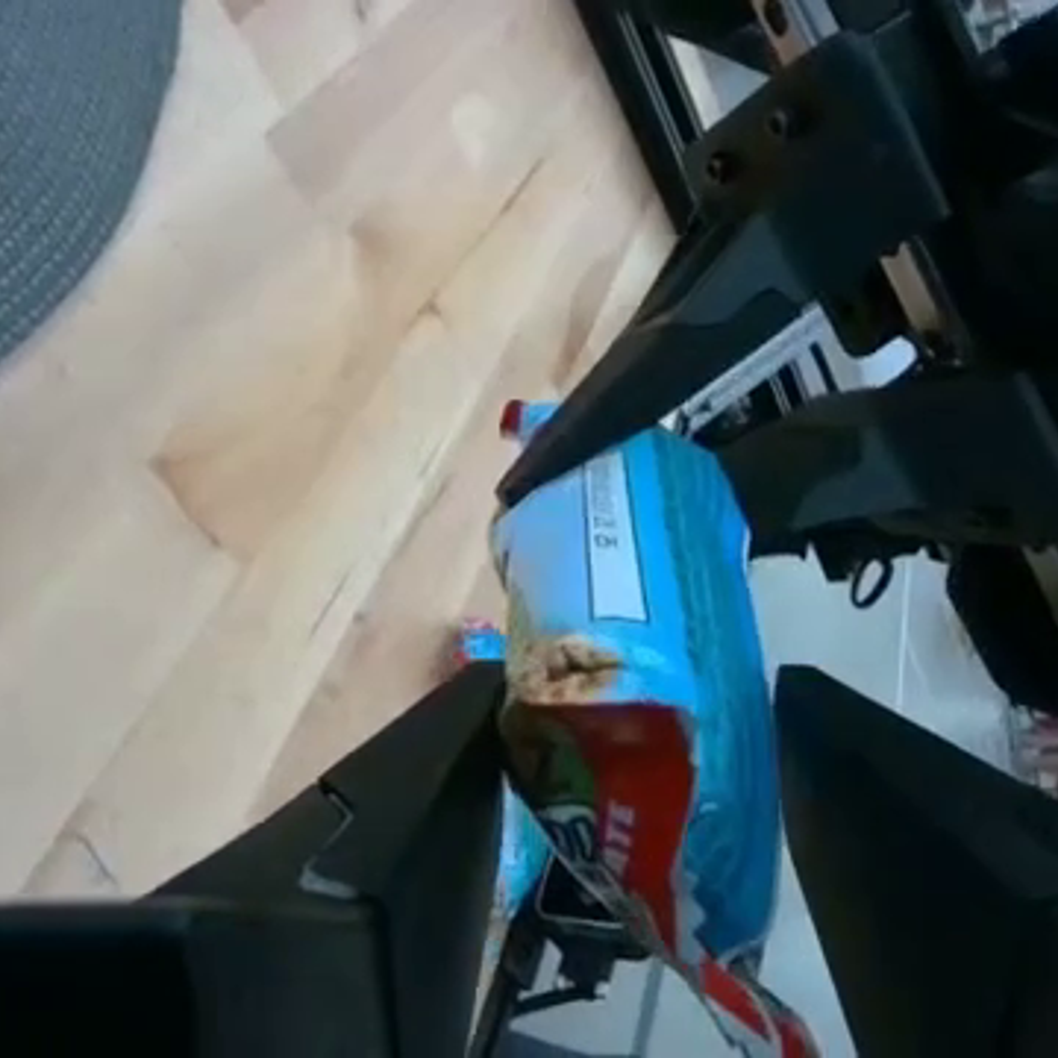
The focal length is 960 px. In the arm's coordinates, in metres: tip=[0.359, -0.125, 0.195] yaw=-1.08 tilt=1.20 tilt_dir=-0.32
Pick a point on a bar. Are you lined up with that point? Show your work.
Bar: at (621, 648)
Spot straight below the gripper: (642, 703)
Error right in the picture ≈ -0.011 m
Error up in the picture ≈ 0.005 m
Picture right, in the arm's axes = (cos(yaw), sin(yaw)) = (cos(-1.08), sin(-1.08)) = (0.471, -0.882)
Picture up, in the arm's axes = (-sin(yaw), cos(yaw)) = (0.882, 0.471)
Move = error right * picture right + error up * picture up = -0.011 * (0.471, -0.882) + 0.005 * (0.882, 0.471) = (-0.001, 0.012) m
Target = tip + move = (0.359, -0.125) + (-0.001, 0.012) = (0.358, -0.113) m
Distance to move = sqrt((-0.001)^2 + 0.012^2) = 0.012 m
Lined up (within 0.02 m)? 0.012 < 0.02, so yes
